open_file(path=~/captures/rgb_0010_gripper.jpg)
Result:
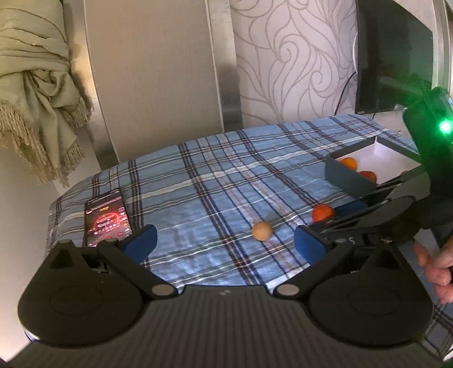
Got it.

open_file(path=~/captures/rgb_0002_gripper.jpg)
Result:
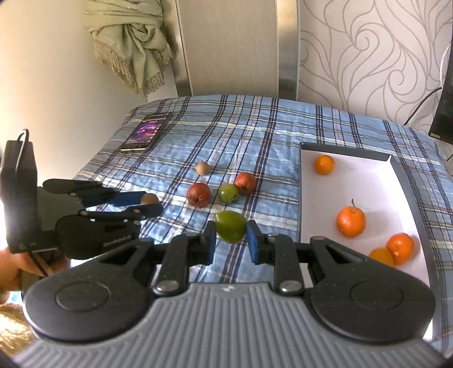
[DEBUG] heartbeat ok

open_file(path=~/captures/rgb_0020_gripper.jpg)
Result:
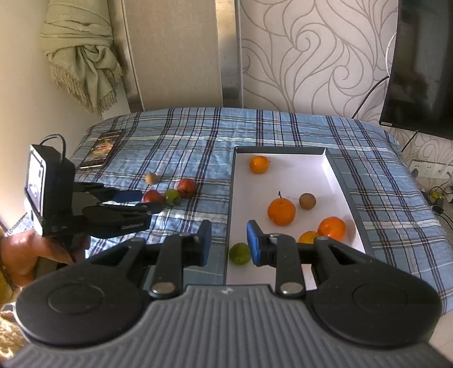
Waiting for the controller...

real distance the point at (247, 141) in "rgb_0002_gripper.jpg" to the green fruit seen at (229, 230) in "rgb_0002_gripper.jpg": 292 mm
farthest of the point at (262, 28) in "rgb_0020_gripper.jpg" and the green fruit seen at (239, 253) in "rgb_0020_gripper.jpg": the point at (262, 28) in "rgb_0020_gripper.jpg"
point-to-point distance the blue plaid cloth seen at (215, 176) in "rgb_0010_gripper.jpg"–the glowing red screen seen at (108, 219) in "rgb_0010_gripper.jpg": 193 mm
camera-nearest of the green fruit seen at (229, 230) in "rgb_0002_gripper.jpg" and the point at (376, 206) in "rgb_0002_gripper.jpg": the green fruit seen at (229, 230) in "rgb_0002_gripper.jpg"
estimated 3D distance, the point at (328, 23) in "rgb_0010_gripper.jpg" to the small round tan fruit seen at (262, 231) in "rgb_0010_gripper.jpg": 748 mm
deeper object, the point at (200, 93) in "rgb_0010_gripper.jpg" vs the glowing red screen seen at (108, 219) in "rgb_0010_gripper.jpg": the point at (200, 93) in "rgb_0010_gripper.jpg"
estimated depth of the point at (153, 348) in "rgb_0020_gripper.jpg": 35 mm
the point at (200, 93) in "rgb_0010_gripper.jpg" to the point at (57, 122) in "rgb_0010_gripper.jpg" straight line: 344 mm
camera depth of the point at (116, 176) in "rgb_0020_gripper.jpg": 420 mm
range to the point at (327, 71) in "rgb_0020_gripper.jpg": 565 mm
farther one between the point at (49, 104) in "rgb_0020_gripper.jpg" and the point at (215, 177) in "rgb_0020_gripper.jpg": the point at (49, 104) in "rgb_0020_gripper.jpg"
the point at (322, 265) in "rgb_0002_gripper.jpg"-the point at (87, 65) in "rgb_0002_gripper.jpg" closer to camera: the point at (322, 265) in "rgb_0002_gripper.jpg"
